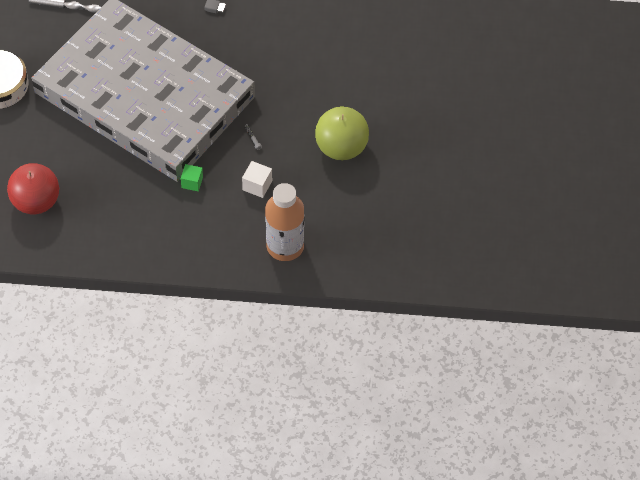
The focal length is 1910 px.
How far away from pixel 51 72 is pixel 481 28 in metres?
0.628

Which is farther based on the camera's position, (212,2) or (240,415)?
(240,415)

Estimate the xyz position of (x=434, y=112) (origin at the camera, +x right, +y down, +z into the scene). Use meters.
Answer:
(0.163, -0.181, 2.719)

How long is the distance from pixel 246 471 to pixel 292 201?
0.932 m

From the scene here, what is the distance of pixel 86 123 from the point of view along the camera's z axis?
269.8 centimetres

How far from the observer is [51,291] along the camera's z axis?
3.482 meters

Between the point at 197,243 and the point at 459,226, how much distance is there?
35.9cm

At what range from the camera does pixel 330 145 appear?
262.8cm

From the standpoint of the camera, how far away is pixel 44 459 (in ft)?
10.851

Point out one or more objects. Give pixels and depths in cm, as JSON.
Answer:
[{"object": "cube", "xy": [257, 179], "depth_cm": 262.0}]

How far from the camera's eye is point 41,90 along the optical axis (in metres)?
2.711

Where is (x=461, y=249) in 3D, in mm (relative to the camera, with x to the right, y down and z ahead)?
(193, 13, 2600)

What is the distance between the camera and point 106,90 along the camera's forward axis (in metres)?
2.688

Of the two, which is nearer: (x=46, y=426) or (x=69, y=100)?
(x=69, y=100)

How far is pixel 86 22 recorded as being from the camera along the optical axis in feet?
9.022

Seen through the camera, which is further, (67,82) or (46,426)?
(46,426)

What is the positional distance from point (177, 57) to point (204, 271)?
0.336 metres

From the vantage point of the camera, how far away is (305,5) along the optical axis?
2.817 metres
